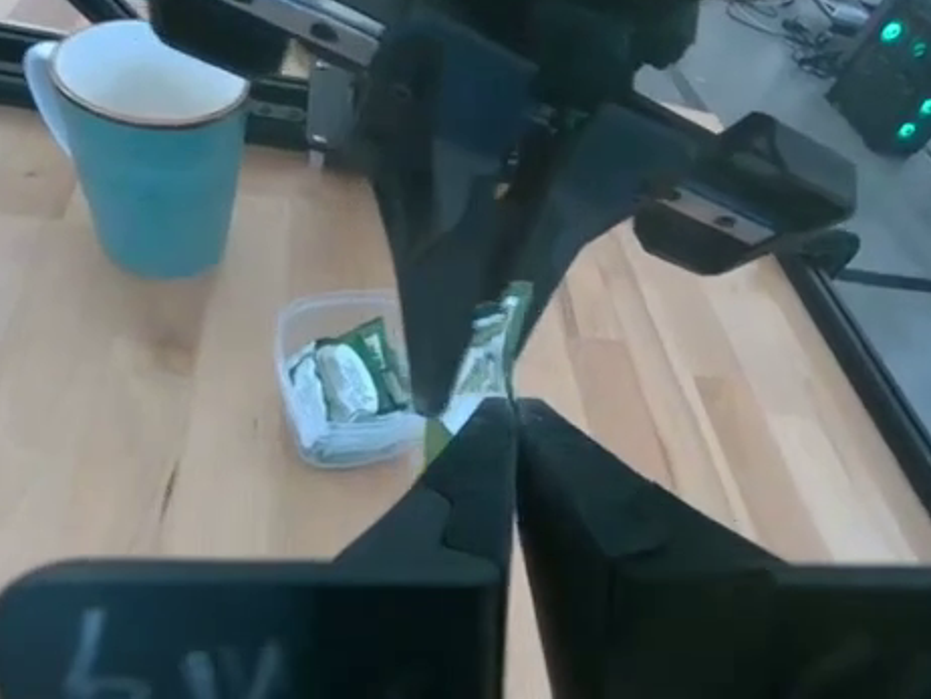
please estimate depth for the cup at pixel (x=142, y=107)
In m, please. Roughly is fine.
It's 0.32m away.
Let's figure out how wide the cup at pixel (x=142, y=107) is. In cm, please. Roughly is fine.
10cm
